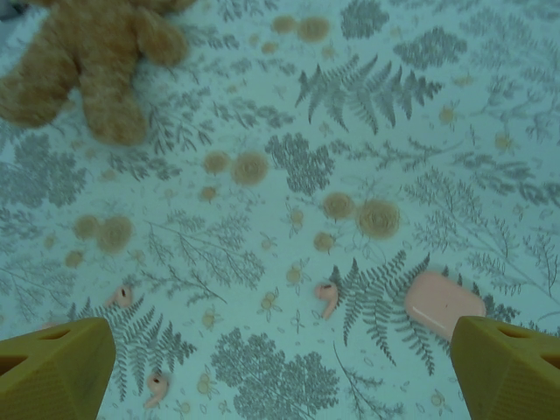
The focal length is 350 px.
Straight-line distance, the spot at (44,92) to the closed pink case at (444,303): 45.2 centimeters.
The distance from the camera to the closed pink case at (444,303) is 27.9 centimeters.
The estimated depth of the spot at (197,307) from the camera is 34.6 centimeters.
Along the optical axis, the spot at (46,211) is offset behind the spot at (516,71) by 7.8 centimeters.
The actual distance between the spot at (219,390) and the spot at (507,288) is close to 27.1 centimeters.
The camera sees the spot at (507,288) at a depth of 29.2 centimeters.
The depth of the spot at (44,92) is 37.4 centimeters.
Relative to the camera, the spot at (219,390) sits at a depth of 31.7 centimeters.
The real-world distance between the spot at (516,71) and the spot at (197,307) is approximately 40.3 centimeters.
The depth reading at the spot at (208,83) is 43.1 centimeters.
